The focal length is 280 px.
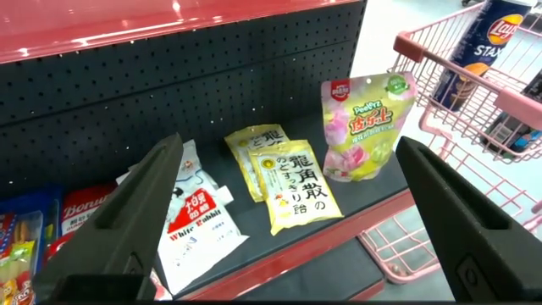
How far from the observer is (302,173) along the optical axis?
1.764 feet

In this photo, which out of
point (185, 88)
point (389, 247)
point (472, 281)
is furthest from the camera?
point (389, 247)

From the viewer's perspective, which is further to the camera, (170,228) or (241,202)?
(241,202)

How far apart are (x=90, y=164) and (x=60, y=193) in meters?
0.073

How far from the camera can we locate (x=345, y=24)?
582 mm

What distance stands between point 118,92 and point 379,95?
44.4cm

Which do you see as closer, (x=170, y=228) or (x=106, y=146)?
(x=170, y=228)

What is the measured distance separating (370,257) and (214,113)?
655 millimetres

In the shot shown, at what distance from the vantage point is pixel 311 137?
2.080 feet

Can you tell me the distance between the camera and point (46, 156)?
0.474 metres

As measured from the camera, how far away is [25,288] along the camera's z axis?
0.382m

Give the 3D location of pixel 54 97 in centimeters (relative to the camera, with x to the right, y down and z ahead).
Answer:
(-33.5, -9.3, 42.5)

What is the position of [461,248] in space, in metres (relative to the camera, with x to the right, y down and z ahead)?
(0.060, 0.029, 0.087)

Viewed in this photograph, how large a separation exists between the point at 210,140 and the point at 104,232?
0.547 metres

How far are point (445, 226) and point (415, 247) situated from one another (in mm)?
985

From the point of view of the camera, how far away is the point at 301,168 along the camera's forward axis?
1.795ft

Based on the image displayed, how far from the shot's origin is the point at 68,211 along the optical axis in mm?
491

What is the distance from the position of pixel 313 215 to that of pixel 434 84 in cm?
36.2

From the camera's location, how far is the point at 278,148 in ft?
1.914

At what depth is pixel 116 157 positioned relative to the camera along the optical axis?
536mm

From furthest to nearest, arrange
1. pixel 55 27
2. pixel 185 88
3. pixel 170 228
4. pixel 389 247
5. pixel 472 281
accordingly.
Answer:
pixel 389 247
pixel 185 88
pixel 170 228
pixel 55 27
pixel 472 281

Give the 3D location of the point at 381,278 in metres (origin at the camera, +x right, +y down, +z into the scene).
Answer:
(0.334, 0.362, 0.828)

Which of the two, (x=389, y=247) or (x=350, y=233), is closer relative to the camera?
(x=350, y=233)
